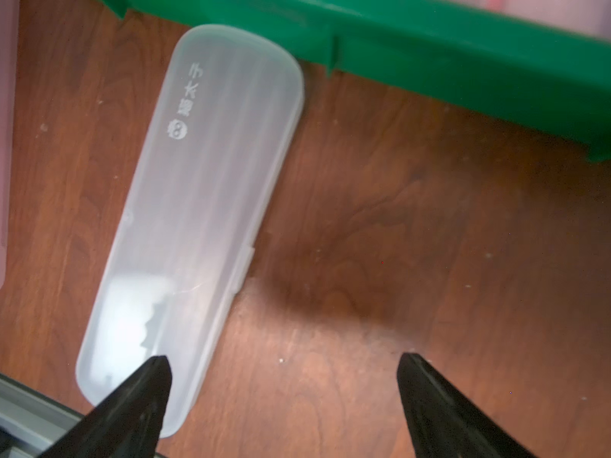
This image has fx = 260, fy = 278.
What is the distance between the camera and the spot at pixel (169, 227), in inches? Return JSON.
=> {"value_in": 5.7}
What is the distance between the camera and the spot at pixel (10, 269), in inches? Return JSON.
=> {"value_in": 6.3}
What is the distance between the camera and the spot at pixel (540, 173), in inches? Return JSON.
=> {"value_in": 5.5}
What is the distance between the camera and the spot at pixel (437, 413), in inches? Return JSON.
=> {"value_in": 3.0}
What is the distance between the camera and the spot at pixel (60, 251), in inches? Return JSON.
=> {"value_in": 6.2}
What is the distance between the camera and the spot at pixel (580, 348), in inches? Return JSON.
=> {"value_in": 5.7}
